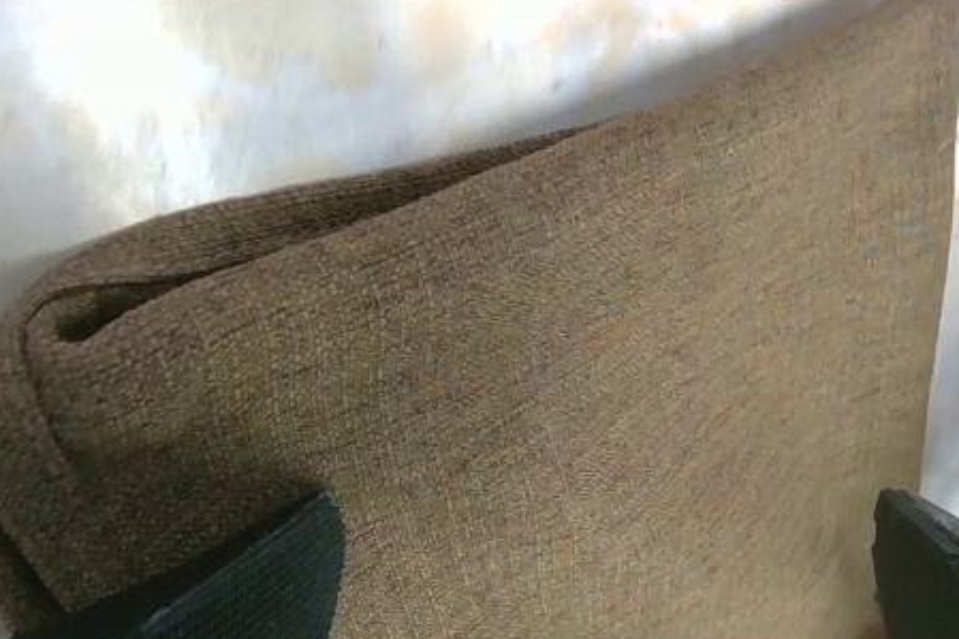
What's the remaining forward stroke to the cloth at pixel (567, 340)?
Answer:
38 mm
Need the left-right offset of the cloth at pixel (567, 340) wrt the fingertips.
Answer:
left: 7 mm
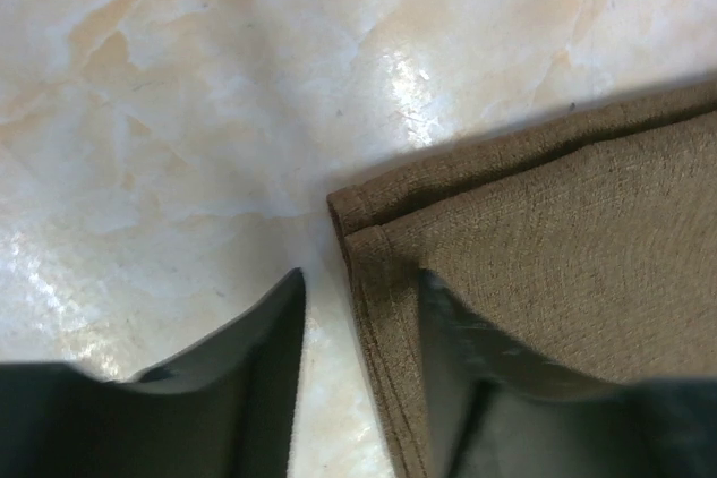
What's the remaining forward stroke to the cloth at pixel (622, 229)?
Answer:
27 mm
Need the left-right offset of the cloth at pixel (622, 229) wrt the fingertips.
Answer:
right: 93 mm
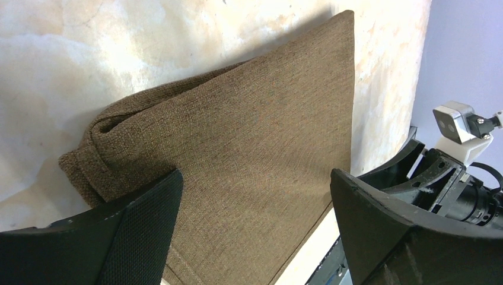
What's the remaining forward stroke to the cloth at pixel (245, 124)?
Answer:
41 mm
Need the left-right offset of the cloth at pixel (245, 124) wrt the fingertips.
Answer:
left: 7 mm
